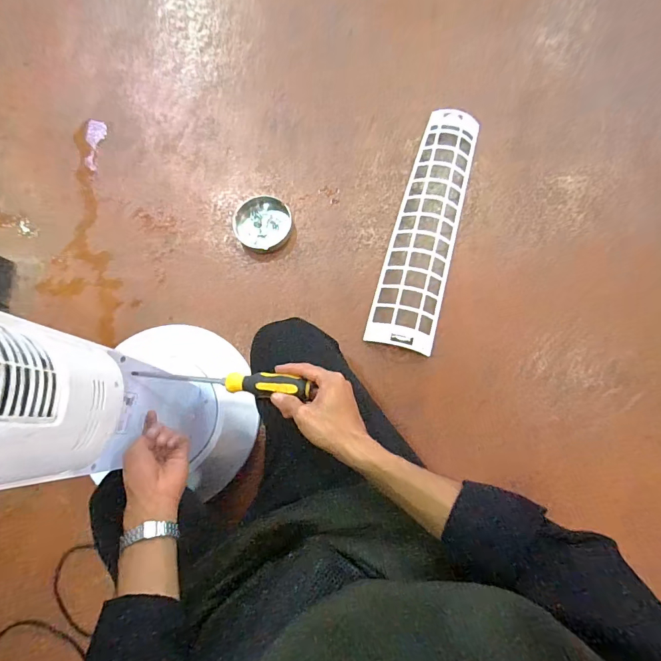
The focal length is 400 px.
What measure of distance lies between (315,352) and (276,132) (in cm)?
57.9

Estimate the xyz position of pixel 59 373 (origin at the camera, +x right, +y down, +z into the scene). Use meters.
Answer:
(-0.254, 0.040, 0.373)

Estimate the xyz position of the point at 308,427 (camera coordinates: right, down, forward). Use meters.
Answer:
(-0.023, 0.104, 0.427)

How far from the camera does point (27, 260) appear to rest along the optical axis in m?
0.864

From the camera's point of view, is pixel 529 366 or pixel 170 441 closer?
pixel 170 441

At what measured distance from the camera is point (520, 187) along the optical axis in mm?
848

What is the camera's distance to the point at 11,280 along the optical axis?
32.33 inches

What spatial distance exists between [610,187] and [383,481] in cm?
83.7

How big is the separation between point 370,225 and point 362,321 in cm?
20.7

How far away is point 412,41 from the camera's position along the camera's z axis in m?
0.936

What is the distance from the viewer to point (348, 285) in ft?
2.651

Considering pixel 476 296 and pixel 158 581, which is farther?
pixel 476 296

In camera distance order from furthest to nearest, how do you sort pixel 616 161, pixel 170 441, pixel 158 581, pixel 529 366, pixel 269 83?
pixel 269 83 > pixel 616 161 > pixel 529 366 > pixel 170 441 > pixel 158 581

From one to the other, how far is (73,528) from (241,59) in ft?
3.582

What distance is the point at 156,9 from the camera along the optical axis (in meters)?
0.968

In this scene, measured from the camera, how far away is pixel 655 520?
72.0 centimetres

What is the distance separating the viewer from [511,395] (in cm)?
76.0

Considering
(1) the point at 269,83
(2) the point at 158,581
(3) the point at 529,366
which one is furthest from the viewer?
(1) the point at 269,83

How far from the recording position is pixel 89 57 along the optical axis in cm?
94.0

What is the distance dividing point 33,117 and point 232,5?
54.6cm

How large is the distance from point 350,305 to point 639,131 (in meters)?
0.739

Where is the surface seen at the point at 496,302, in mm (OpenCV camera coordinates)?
(338, -58, 812)

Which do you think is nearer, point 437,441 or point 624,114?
point 437,441
